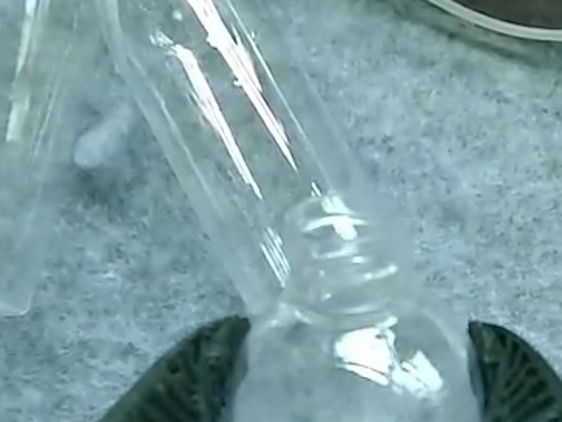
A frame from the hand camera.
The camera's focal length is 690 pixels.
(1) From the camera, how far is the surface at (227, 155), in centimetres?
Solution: 17.5 cm.
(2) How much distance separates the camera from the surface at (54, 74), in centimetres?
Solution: 20.6 cm.
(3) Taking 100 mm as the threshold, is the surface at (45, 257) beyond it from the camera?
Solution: Yes.
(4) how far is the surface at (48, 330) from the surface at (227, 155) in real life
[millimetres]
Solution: 71 mm.
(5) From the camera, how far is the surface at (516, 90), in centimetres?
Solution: 20.2 cm.
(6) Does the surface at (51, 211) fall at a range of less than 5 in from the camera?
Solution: No.
